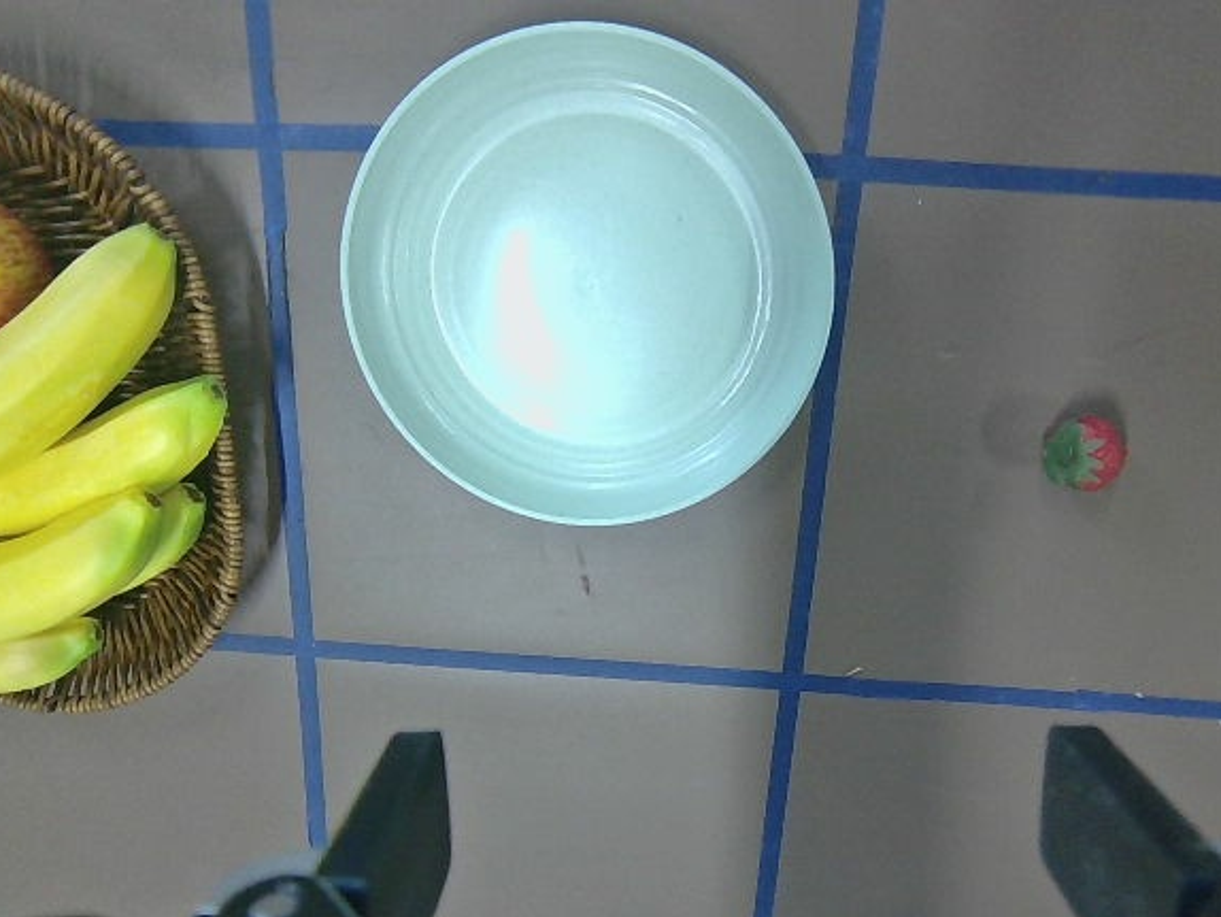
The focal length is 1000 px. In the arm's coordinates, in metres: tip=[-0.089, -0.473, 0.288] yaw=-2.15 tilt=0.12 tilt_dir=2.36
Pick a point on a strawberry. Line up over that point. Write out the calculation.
Strawberry: at (1083, 452)
Going straight down, the gripper lands at: (729, 389)
Offset right in the picture ≈ 0.145 m
Offset up in the picture ≈ -0.025 m
Picture right, in the arm's axes = (cos(yaw), sin(yaw)) = (cos(-2.15), sin(-2.15)) = (-0.547, -0.837)
Picture up, in the arm's axes = (-sin(yaw), cos(yaw)) = (0.837, -0.547)
Move = offset right × picture right + offset up × picture up = 0.145 × (-0.547, -0.837) + (-0.025) × (0.837, -0.547) = (-0.100, -0.108) m
Goal = tip + move = (-0.089, -0.473) + (-0.100, -0.108) = (-0.189, -0.581) m
Length of the move = √((-0.100)² + (-0.108)²) = 0.147 m
Already lined up (within 0.02 m)? 0.147 ≥ 0.02, so no
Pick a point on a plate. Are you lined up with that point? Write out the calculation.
Plate: at (586, 264)
Going straight down, the gripper lands at: (729, 389)
Offset right in the picture ≈ -0.059 m
Offset up in the picture ≈ 0.052 m
Picture right, in the arm's axes = (cos(yaw), sin(yaw)) = (cos(-2.15), sin(-2.15)) = (-0.547, -0.837)
Picture up, in the arm's axes = (-sin(yaw), cos(yaw)) = (0.837, -0.547)
Move = offset right × picture right + offset up × picture up = -0.059 × (-0.547, -0.837) + 0.052 × (0.837, -0.547) = (0.076, 0.021) m
Goal = tip + move = (-0.089, -0.473) + (0.076, 0.021) = (-0.013, -0.452) m
Length of the move = √(0.076² + 0.021²) = 0.079 m
Lined up (within 0.02 m)? 0.079 ≥ 0.02, so no
